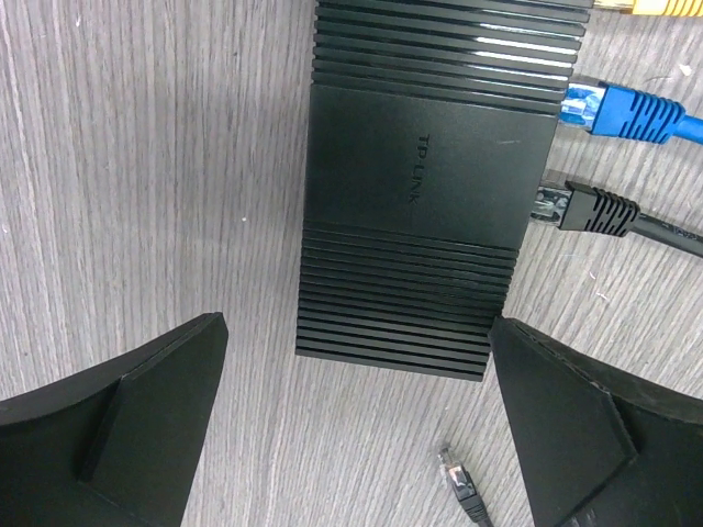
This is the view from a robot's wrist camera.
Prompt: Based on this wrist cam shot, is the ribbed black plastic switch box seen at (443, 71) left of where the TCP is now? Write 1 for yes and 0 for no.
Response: 0

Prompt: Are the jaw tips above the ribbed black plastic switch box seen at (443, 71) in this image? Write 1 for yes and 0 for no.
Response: 0.

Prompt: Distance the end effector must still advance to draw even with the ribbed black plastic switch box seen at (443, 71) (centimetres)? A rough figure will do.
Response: Approx. 3 centimetres.

